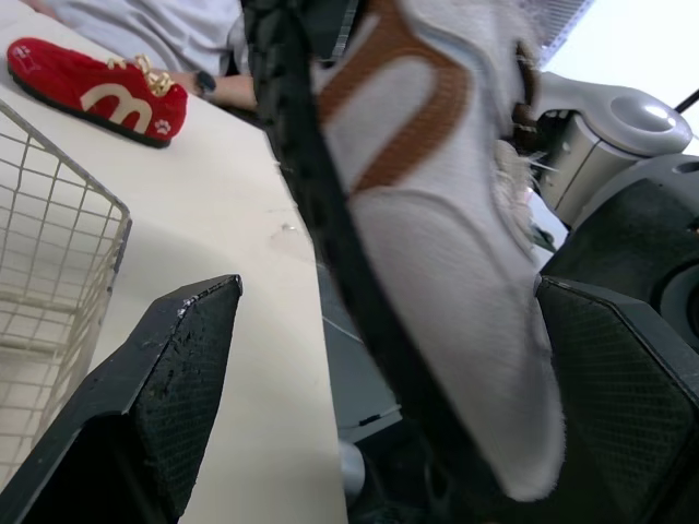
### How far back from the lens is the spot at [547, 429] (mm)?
88 millimeters, roughly.

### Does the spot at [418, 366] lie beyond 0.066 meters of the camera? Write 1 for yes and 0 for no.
1

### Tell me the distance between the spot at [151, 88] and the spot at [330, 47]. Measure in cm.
Straight line: 42.4 centimeters.

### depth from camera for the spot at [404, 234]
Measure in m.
I'd estimate 0.090 meters.

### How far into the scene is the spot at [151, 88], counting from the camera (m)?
Maybe 0.453 meters.

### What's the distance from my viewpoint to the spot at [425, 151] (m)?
About 0.094 meters from the camera.

